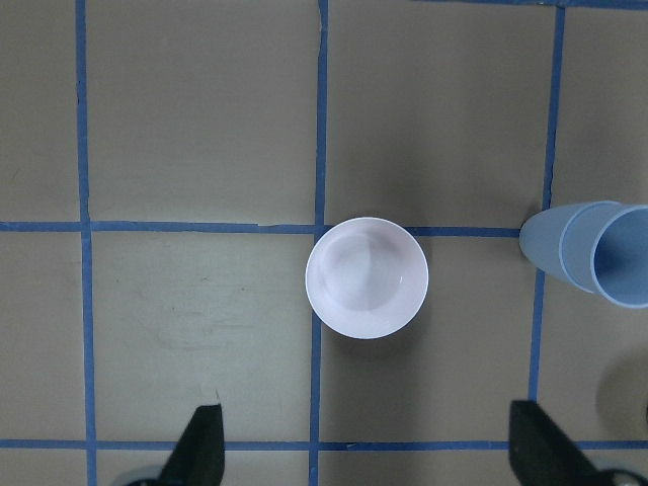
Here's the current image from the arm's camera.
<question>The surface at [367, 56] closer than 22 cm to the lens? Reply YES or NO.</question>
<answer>NO</answer>
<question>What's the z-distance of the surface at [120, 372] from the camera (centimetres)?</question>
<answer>about 50.1 cm</answer>
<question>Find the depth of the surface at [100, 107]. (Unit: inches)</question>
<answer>about 18.1 in</answer>
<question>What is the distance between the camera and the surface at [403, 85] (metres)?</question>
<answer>about 0.465 m</answer>
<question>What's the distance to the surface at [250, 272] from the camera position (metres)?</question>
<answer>about 0.490 m</answer>
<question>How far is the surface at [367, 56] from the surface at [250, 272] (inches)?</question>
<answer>about 9.6 in</answer>
